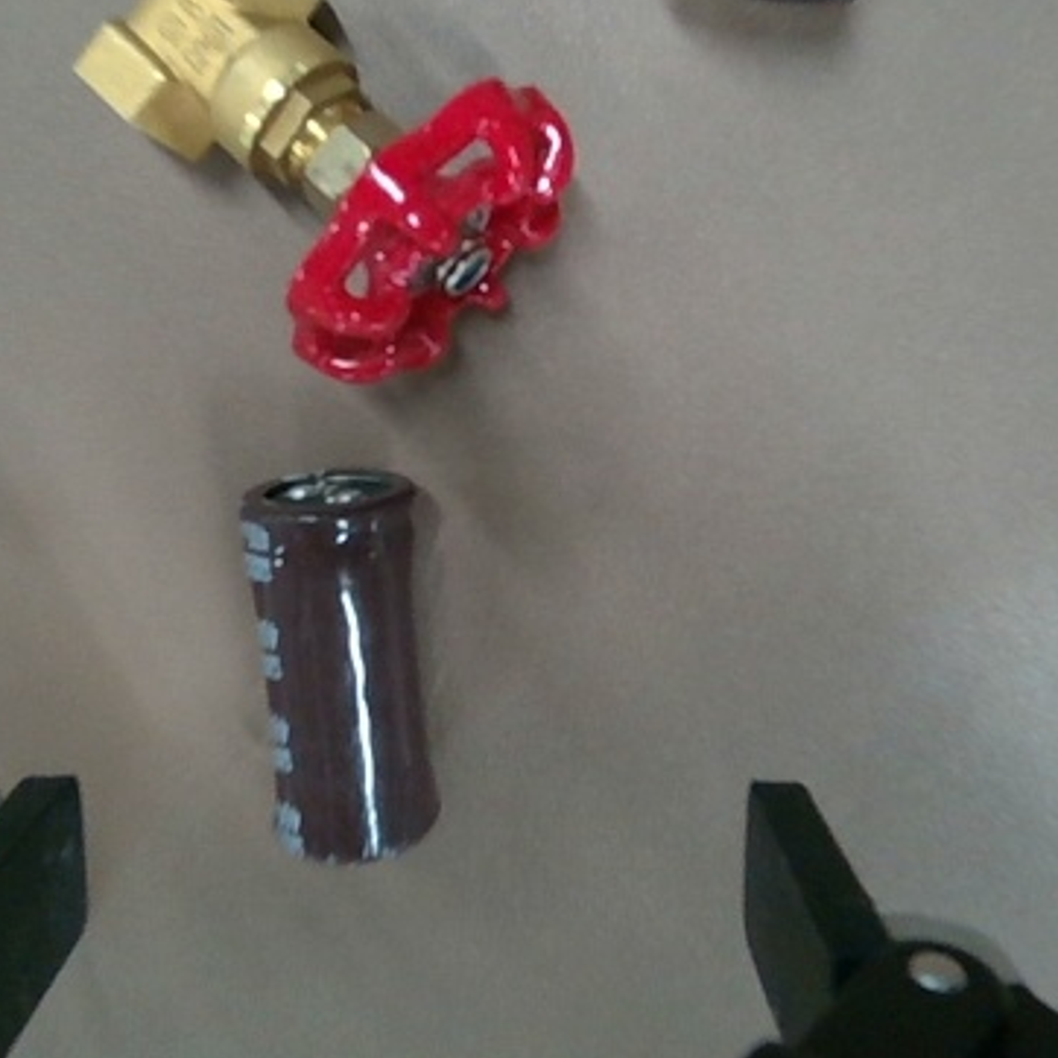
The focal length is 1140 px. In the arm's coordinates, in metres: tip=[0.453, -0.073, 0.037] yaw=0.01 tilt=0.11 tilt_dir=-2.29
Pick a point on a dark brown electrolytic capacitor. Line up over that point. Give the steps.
Dark brown electrolytic capacitor: at (337, 670)
Where the gripper would land: (439, 743)
Gap right in the picture ≈ -0.014 m
Gap up in the picture ≈ 0.019 m
Picture right, in the arm's axes = (cos(yaw), sin(yaw)) = (cos(0.01), sin(0.01)) = (1.000, 0.010)
Picture up, in the arm's axes = (-sin(yaw), cos(yaw)) = (-0.010, 1.000)
Move = gap right × picture right + gap up × picture up = -0.014 × (1.000, 0.010) + 0.019 × (-0.010, 1.000) = (-0.014, 0.019) m
New position = tip + move = (0.453, -0.073) + (-0.014, 0.019) = (0.439, -0.054) m
Length of the move = √((-0.014)² + 0.019²) = 0.024 m
Lined up before the move (within 0.02 m)? 0.024 ≥ 0.02, so no
